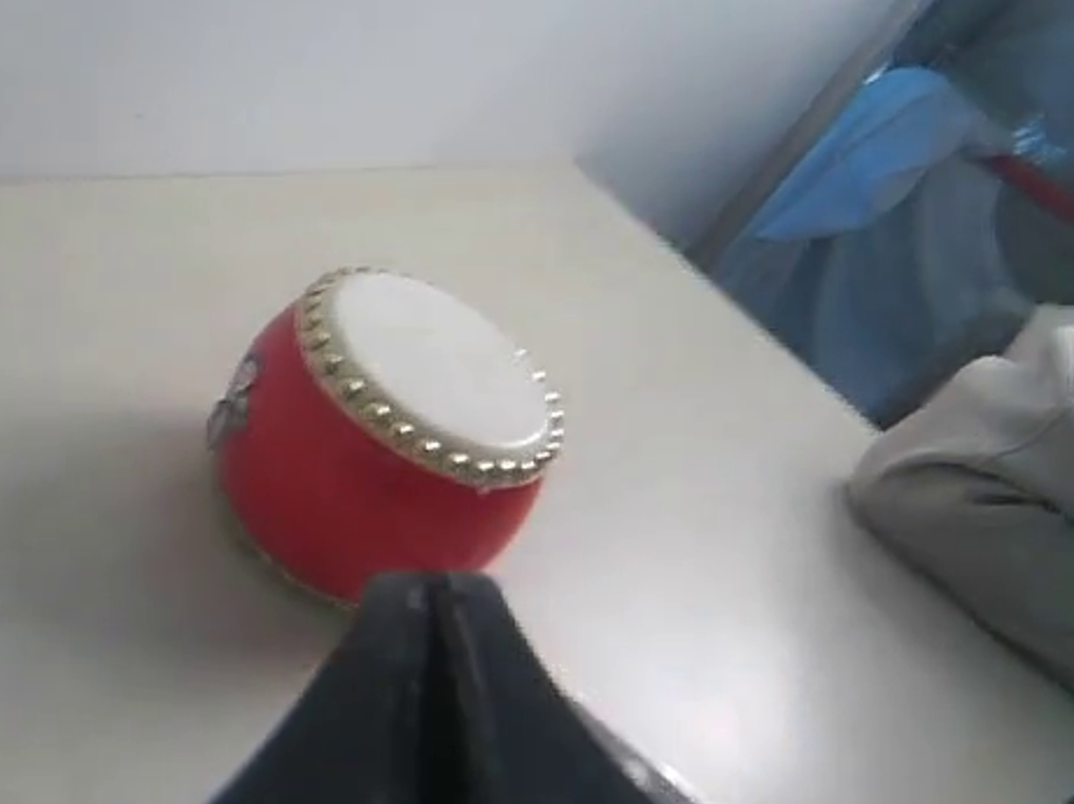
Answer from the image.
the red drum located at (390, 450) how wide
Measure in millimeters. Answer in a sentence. The width of the red drum located at (390, 450) is 133 mm.
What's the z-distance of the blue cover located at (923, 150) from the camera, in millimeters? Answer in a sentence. From where the picture was taken, the blue cover located at (923, 150) is about 1990 mm away.
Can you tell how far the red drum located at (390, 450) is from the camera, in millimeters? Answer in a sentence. The camera is separated from the red drum located at (390, 450) by 424 mm.
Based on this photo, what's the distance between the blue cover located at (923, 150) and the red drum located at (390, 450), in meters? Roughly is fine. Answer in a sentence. The 3D distance between the blue cover located at (923, 150) and the red drum located at (390, 450) comes to 1.83 m.
